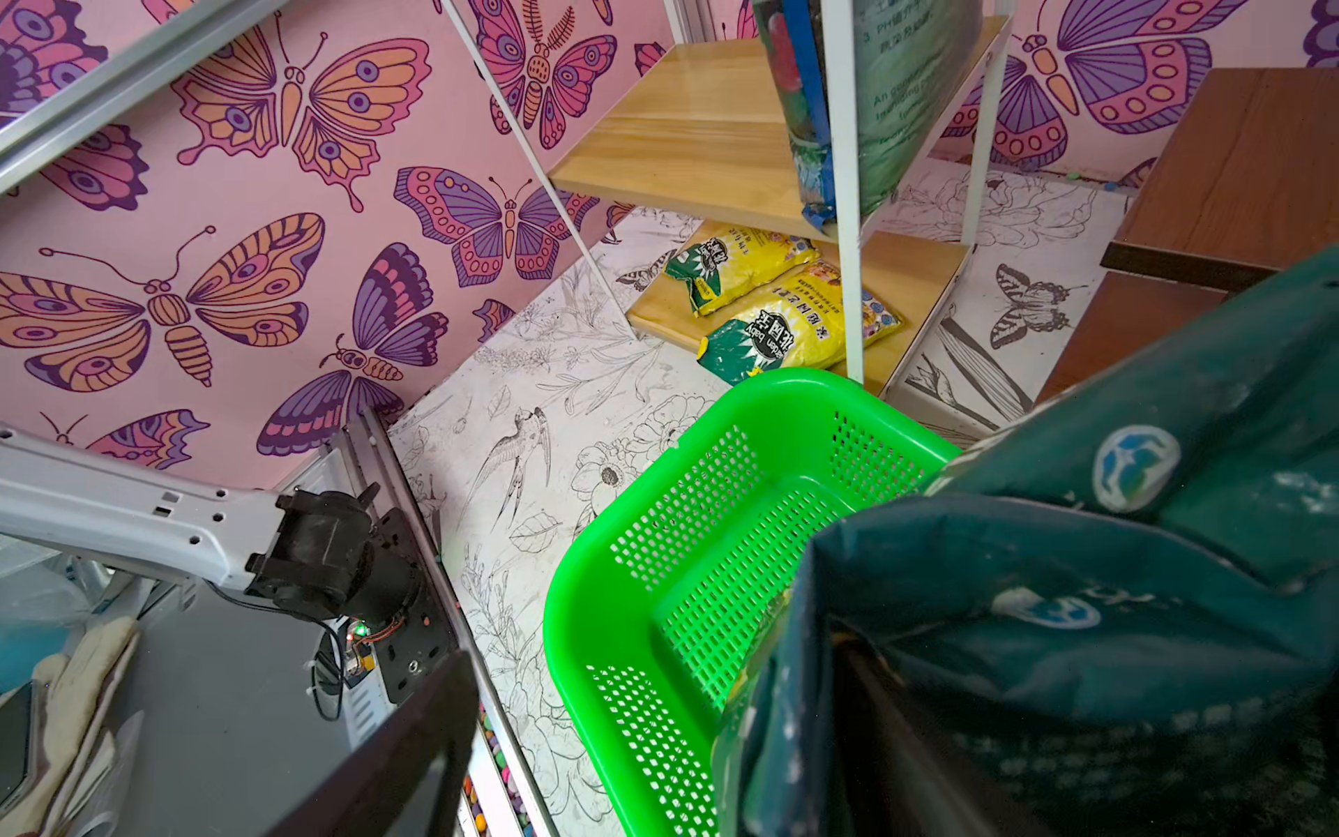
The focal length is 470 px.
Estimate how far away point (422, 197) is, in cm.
61.5
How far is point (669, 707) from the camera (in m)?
0.33
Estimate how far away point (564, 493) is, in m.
0.49
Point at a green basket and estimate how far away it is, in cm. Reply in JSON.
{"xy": [802, 451], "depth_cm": 38.4}
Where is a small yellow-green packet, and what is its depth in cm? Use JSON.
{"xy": [732, 263], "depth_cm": 49.4}
